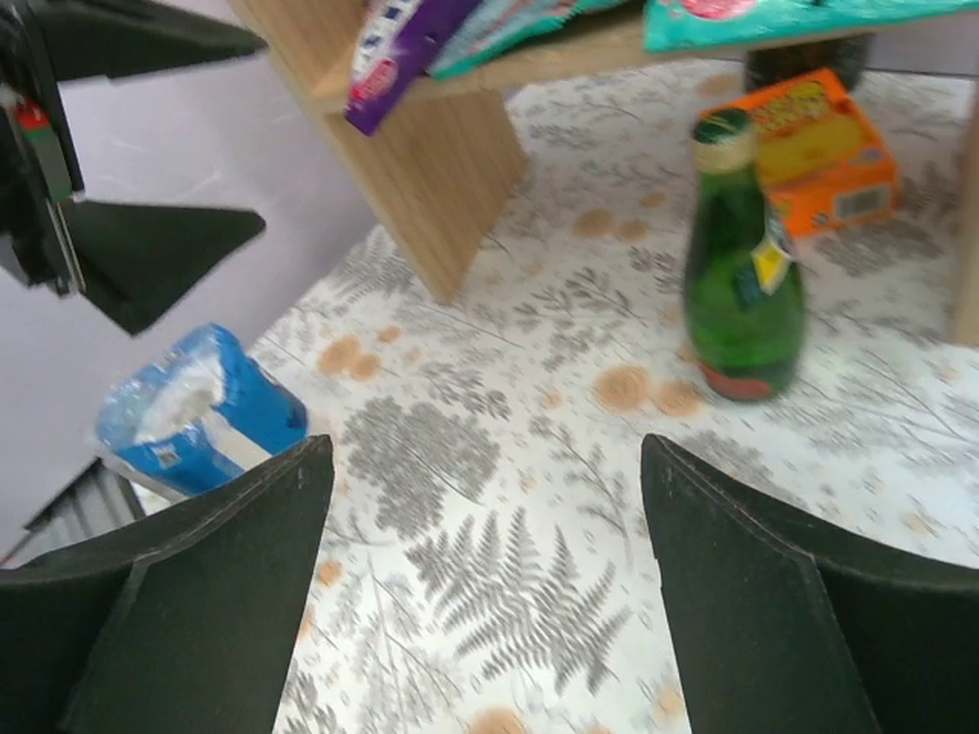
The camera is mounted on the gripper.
the green bottle seen at <742, 279> est. width:
5 cm
range to the teal bag seen at <500, 23>:
30 cm
3D distance between the green bottle seen at <742, 279> and the purple candy bag seen at <406, 31>:
21 cm
